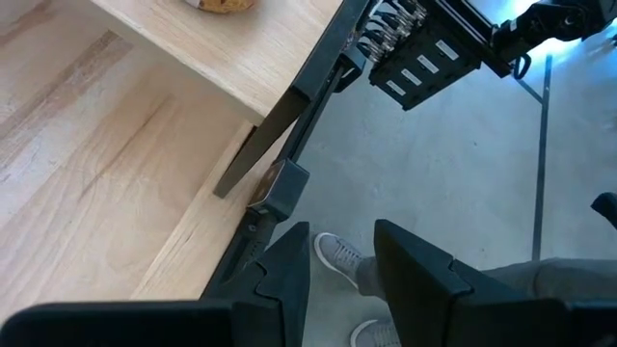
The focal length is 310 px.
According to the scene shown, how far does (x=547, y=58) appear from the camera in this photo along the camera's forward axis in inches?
109.05

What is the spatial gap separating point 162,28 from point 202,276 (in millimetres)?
191

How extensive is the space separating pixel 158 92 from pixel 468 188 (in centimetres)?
180.9

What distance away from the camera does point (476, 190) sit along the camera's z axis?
1788mm

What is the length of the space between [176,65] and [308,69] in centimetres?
6.3

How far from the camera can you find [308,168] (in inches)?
52.86

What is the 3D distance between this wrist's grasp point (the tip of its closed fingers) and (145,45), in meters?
0.12

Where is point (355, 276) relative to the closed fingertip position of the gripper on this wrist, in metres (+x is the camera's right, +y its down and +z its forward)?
(0.164, 0.370, 1.113)

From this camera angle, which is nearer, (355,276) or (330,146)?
(355,276)

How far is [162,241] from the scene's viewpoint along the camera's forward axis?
25.1cm

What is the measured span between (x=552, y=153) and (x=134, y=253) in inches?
112.18

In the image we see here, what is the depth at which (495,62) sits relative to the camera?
54.4 centimetres

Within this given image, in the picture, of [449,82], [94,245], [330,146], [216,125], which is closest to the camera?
[94,245]

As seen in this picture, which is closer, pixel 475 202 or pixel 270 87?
pixel 270 87

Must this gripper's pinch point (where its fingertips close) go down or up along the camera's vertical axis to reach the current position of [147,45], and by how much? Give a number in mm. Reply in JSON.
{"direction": "up", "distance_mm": 79}

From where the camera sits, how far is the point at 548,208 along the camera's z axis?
2073 millimetres

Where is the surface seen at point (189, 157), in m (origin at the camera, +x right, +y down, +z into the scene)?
(-0.109, -0.017, 0.280)

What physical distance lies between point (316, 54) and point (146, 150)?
0.633 feet

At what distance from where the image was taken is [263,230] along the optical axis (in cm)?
27.0

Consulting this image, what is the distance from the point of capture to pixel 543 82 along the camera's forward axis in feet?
8.47

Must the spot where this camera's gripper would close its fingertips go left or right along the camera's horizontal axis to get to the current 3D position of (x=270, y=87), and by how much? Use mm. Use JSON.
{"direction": "left", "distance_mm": 31}

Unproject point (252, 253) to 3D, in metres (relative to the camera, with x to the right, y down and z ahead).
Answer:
(-0.052, 0.068, 0.276)

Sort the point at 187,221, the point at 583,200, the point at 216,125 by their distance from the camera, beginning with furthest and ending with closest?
the point at 583,200, the point at 216,125, the point at 187,221

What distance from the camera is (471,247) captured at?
5.385 feet

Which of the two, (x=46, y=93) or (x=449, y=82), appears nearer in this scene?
(x=46, y=93)

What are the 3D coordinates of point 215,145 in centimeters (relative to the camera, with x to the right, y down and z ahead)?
(-9.0, -3.0, 29.4)

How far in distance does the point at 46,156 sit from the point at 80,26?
0.398 feet
